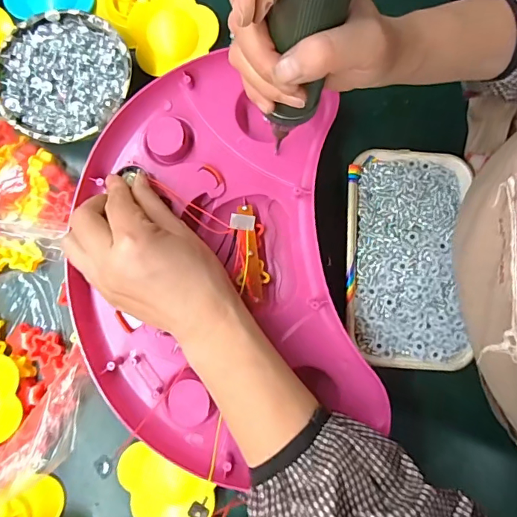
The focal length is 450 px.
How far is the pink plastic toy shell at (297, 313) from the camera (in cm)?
36.2
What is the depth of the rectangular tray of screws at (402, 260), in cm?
38.4
